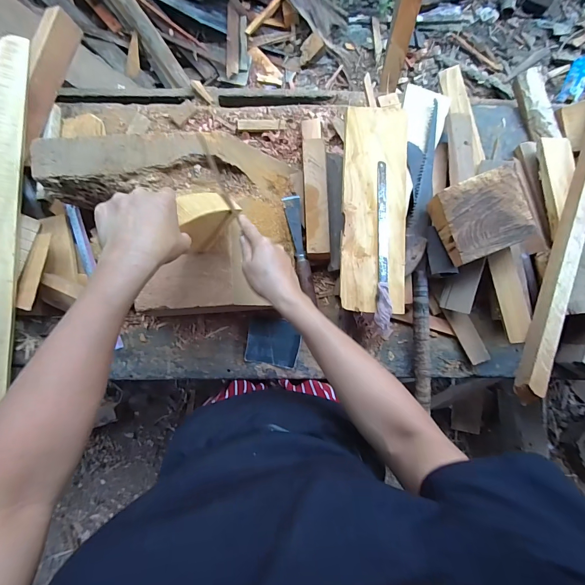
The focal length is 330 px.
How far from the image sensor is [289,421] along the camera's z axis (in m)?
0.398

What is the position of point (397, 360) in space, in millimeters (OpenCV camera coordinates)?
(231, 151, 722)

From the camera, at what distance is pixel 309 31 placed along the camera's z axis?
1.395m

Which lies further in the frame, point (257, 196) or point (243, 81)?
point (243, 81)

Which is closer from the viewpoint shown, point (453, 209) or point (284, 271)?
point (284, 271)

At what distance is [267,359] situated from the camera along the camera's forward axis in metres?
0.703

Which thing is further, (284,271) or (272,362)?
(272,362)

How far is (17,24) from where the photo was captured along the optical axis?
1032 millimetres

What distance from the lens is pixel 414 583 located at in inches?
6.09

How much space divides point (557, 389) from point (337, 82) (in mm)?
1584

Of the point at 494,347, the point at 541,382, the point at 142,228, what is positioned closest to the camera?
the point at 142,228

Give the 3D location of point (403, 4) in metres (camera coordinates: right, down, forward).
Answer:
(0.369, -0.961, 1.093)

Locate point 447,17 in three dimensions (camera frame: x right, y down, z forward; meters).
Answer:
(0.678, -1.205, 1.435)

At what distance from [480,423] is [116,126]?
1.543 m

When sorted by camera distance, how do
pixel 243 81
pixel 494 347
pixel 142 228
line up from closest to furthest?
pixel 142 228
pixel 494 347
pixel 243 81

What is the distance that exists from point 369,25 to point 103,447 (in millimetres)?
2054

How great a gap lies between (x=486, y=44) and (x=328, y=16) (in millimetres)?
700

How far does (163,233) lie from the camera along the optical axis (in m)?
0.334

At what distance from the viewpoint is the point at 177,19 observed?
145.1 centimetres

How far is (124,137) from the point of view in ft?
1.929

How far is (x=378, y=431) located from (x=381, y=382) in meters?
0.050

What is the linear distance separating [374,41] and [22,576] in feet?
5.856

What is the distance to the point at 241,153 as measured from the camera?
625 millimetres
